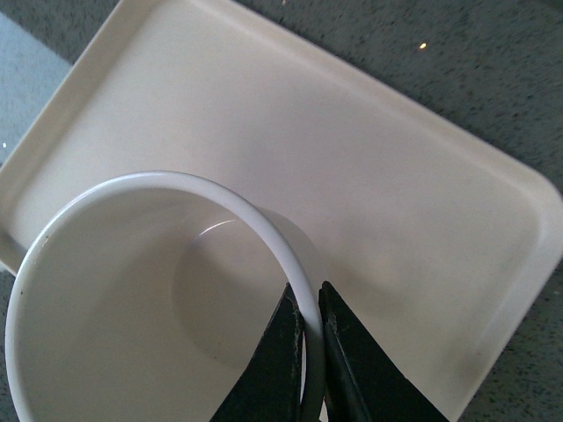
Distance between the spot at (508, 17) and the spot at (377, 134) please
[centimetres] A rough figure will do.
11 centimetres.

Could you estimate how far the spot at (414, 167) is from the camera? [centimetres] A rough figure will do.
21 centimetres.

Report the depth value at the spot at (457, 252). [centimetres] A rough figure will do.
20 centimetres.

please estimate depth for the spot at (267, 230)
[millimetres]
87 millimetres.

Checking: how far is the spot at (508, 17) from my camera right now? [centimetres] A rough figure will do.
22 centimetres.

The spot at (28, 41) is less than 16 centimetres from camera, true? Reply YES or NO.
NO.

